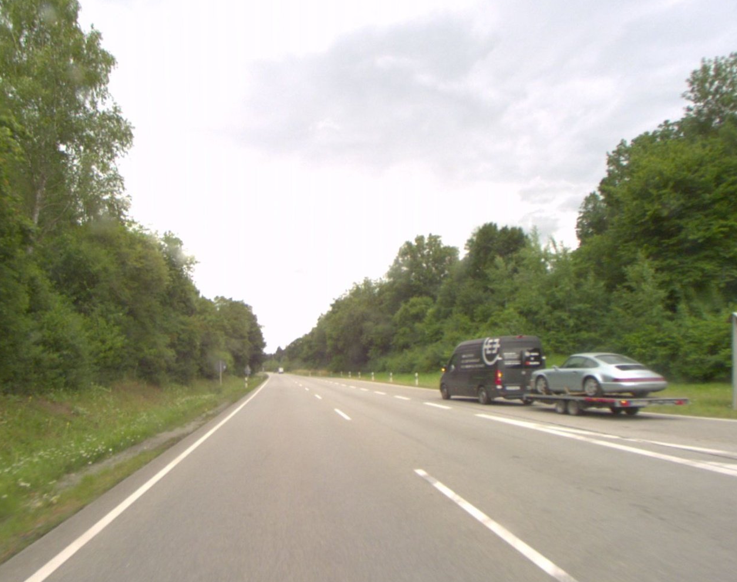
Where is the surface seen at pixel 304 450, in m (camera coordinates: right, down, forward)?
(-1.32, 3.19, 10.36)

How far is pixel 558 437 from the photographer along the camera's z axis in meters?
11.8

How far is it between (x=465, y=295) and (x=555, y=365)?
38138 millimetres

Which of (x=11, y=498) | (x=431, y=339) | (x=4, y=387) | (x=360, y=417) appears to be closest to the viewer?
(x=11, y=498)

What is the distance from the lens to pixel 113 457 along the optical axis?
9779 mm

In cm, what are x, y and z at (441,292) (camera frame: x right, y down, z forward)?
(862, 48, 7145)

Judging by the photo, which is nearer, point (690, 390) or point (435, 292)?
point (690, 390)

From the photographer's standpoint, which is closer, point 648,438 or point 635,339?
point 648,438

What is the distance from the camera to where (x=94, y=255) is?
21053mm

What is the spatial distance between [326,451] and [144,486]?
4037 mm

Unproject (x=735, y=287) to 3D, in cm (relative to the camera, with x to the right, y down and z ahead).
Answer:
(2436, 22, 4148)

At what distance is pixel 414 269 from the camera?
81.4m

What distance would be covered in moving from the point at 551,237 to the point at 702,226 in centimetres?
899

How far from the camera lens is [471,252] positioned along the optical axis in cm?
6386

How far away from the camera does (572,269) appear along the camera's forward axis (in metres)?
43.2

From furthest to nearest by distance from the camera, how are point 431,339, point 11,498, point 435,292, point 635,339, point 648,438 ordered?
point 435,292, point 431,339, point 635,339, point 648,438, point 11,498

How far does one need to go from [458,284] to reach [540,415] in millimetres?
46862

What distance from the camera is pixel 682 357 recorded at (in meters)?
35.6

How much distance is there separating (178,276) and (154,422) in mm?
19293

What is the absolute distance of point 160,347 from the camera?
27042 mm

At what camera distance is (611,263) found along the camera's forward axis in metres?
44.7

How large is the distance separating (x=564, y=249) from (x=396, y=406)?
2636 centimetres

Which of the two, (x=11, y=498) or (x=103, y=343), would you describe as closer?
(x=11, y=498)
